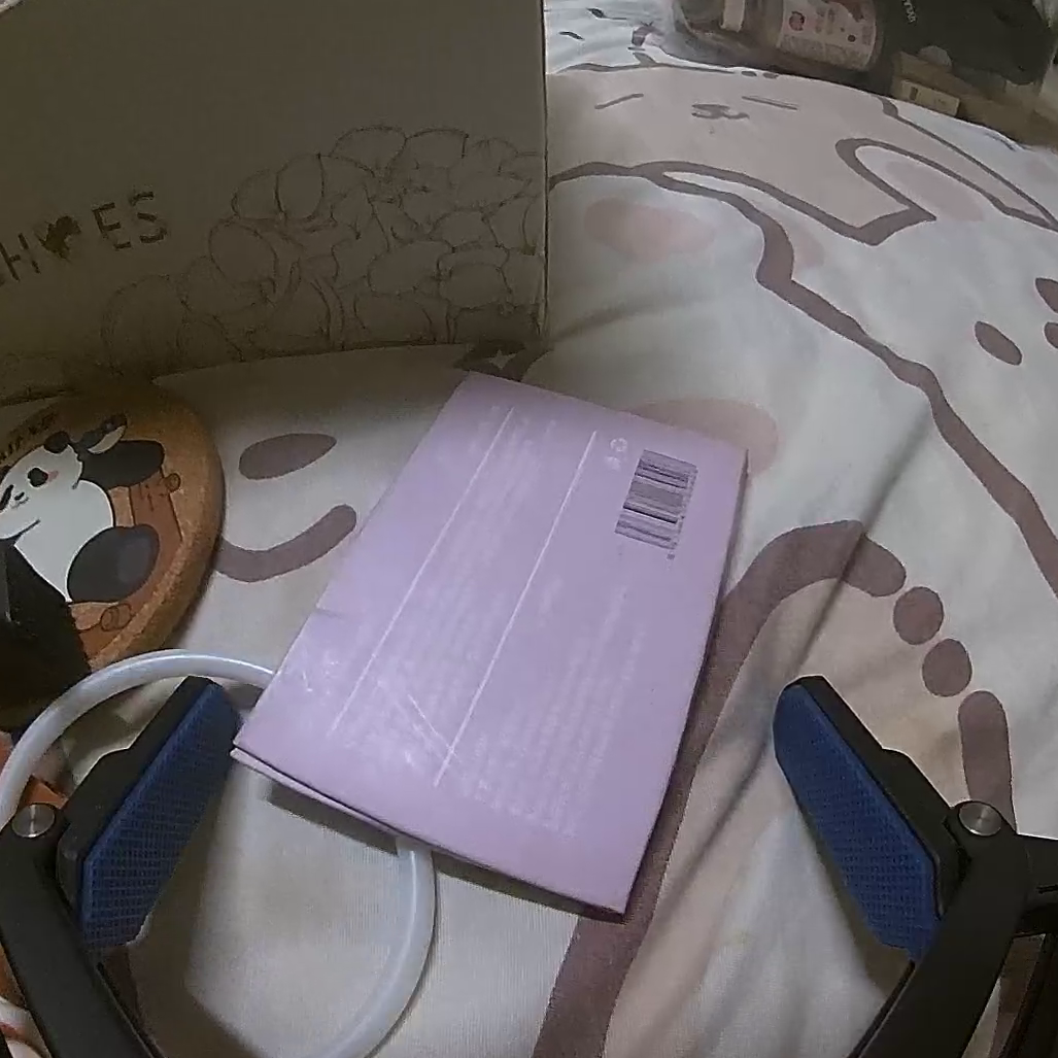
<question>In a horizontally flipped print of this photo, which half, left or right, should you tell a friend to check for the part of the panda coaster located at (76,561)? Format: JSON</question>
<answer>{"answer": "right"}</answer>
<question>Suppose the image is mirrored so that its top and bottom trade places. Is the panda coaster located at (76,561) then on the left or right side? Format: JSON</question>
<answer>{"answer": "left"}</answer>
